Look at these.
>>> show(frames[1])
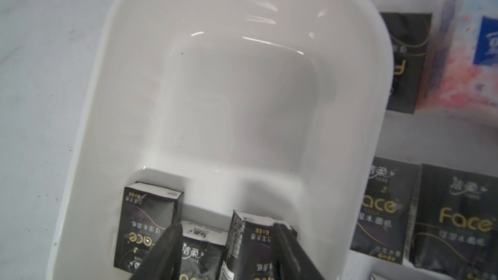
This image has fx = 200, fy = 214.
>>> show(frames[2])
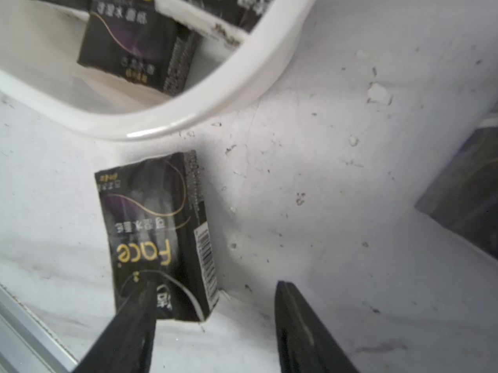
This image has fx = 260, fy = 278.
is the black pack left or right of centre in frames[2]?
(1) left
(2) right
(1) left

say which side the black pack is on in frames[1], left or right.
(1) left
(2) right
(2) right

